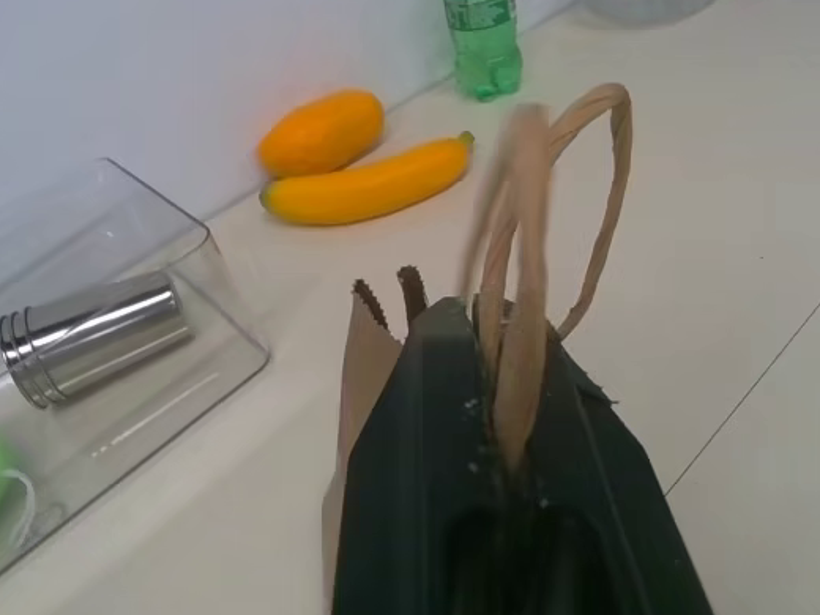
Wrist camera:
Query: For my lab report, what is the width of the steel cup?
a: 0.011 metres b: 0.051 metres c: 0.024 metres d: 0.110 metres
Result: b
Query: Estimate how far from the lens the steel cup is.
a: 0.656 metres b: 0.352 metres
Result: b
